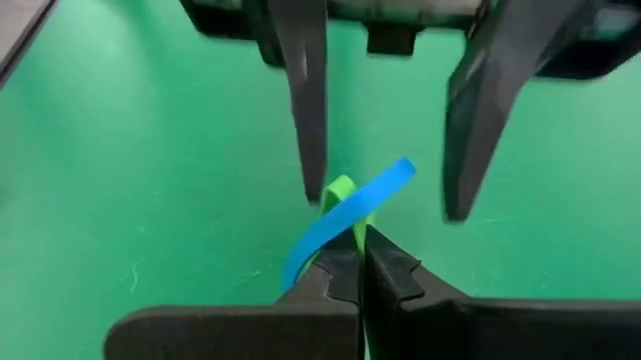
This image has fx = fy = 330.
(1) More than 54 cm between the camera and the spot at (159, 213)?
1. Yes
2. No
Solution: 2. No
(2) Guess how far the spot at (237, 58) is from the lens.
1. 33 cm
2. 59 cm
3. 103 cm
4. 182 cm
Solution: 1. 33 cm
(3) Depth to the spot at (402, 97), please.
1. 32 cm
2. 68 cm
Solution: 1. 32 cm
(4) Estimate the distance that separates the spot at (382, 273) and the spot at (28, 343).
1. 24 cm
2. 13 cm
Solution: 1. 24 cm
